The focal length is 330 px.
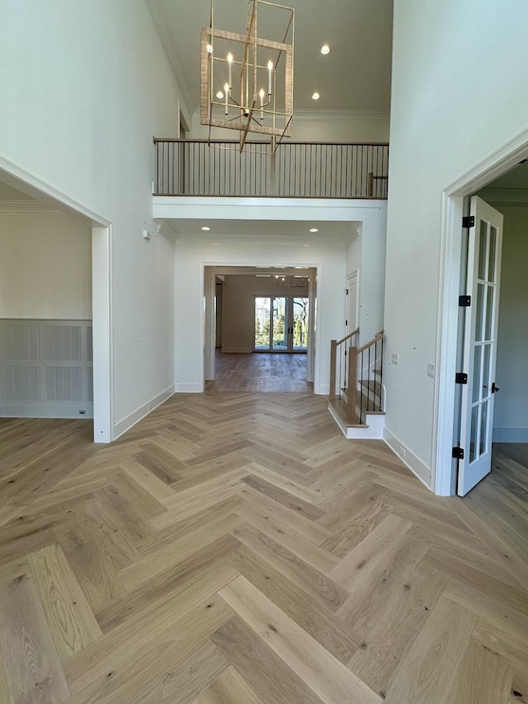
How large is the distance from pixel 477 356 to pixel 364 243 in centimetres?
266

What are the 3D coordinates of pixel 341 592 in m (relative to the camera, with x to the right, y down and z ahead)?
(0.44, 1.32, 1.91)

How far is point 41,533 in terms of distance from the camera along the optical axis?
7.95 ft

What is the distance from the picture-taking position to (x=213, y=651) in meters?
1.58

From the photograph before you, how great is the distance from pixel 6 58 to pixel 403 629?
4233mm

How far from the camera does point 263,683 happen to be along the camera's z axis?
1449 mm

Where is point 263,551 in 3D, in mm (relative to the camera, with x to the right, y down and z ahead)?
(-1, 1274, 2209)

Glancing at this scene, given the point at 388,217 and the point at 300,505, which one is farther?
the point at 388,217

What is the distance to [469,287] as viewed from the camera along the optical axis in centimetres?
274

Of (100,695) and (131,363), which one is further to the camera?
(131,363)

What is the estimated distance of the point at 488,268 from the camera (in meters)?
2.96

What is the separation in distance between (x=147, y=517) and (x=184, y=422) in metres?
2.25

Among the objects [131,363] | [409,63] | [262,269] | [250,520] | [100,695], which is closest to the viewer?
[100,695]

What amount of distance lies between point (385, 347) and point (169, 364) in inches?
157

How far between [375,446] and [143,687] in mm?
3160

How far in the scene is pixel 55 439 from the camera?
4141 millimetres

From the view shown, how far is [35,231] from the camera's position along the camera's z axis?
4.73 m

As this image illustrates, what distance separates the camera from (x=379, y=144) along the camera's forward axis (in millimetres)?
4888

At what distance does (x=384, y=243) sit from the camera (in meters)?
5.00

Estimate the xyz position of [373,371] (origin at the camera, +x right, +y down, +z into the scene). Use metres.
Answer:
(1.79, 0.30, 5.37)

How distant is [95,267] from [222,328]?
987 cm

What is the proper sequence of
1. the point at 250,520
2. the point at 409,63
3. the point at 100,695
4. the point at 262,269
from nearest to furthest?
the point at 100,695, the point at 250,520, the point at 409,63, the point at 262,269

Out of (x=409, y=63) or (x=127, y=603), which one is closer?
(x=127, y=603)
